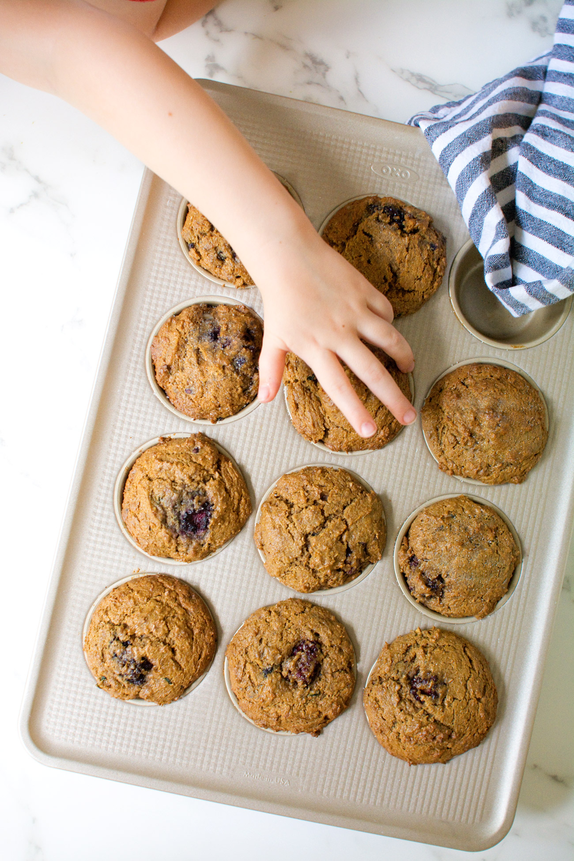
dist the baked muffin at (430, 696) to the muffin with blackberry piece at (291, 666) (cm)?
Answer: 7.7 cm
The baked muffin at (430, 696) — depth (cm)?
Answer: 40.1 cm
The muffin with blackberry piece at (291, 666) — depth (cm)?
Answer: 40.1 cm
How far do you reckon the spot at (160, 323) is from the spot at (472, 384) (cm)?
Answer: 17.6 cm
